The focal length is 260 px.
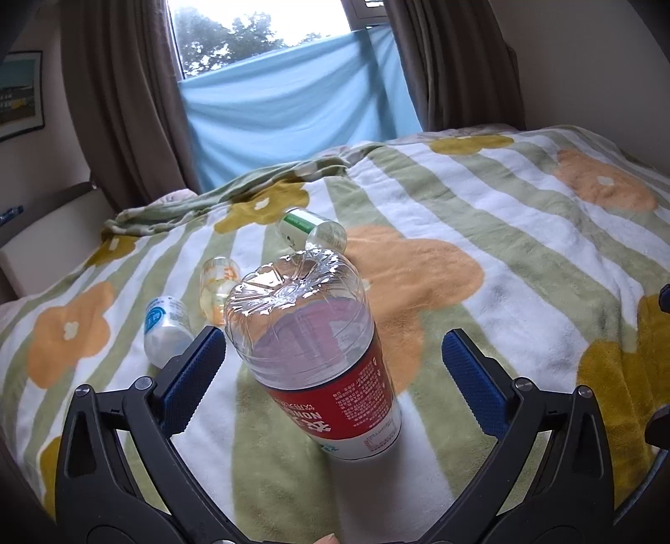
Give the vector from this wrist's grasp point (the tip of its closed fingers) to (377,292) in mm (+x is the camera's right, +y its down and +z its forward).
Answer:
(43, 2, 128)

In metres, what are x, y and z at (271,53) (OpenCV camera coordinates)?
(-0.294, -0.926, 0.882)

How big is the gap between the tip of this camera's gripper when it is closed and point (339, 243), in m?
0.21

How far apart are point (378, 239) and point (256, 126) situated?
0.98 metres

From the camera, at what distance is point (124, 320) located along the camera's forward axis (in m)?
0.33

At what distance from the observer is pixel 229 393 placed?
7.36 inches

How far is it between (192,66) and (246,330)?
1.38 metres

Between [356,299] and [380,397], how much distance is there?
5.5 cm

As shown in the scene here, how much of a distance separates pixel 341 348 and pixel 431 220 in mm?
308

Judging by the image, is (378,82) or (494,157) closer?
(494,157)

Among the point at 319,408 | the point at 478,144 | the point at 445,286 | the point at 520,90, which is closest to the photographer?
the point at 319,408

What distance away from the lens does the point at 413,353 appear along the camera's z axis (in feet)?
0.60

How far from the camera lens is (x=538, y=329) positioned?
0.15m

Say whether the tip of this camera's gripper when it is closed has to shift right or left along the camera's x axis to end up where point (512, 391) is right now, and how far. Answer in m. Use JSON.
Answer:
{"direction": "right", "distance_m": 0.058}

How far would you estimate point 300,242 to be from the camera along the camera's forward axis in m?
0.32

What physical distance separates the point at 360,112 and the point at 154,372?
121.5cm

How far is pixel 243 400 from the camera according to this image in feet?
0.59

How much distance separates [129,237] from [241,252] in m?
0.53

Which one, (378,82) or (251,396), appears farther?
(378,82)

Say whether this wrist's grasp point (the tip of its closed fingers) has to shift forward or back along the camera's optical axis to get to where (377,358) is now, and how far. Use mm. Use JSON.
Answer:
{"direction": "back", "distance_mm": 25}

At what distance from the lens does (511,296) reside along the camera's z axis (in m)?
0.19

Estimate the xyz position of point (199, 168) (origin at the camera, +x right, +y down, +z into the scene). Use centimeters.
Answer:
(-65.4, -42.0, 106.9)

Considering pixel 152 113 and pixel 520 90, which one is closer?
pixel 152 113

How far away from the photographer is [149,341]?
0.21 meters

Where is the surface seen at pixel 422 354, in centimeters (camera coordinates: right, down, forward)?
(6.7, 7.5, 18.0)

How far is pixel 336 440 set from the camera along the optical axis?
0.11 metres

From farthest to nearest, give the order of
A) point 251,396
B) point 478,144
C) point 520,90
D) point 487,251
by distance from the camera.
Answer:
point 520,90, point 478,144, point 487,251, point 251,396
